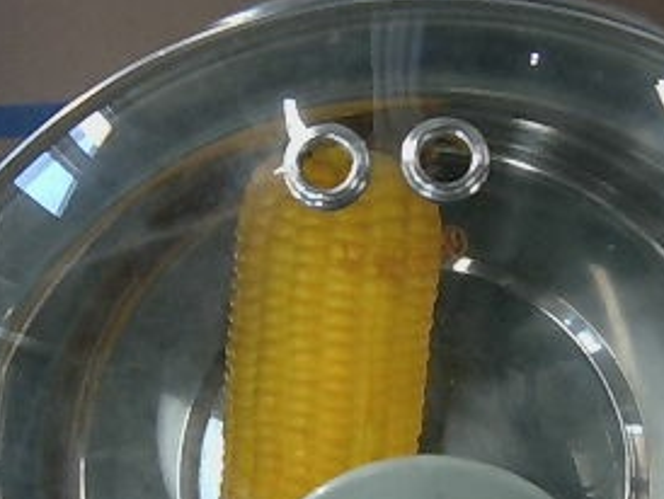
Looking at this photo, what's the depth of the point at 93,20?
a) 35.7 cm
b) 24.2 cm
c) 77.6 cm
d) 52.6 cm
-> a
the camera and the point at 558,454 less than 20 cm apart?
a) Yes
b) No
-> b
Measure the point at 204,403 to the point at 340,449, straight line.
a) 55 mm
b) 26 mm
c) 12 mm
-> a
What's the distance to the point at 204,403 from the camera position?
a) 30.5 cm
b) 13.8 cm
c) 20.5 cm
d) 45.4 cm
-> a
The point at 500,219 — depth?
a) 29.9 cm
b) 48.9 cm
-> a
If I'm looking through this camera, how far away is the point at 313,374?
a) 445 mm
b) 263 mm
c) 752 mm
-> b
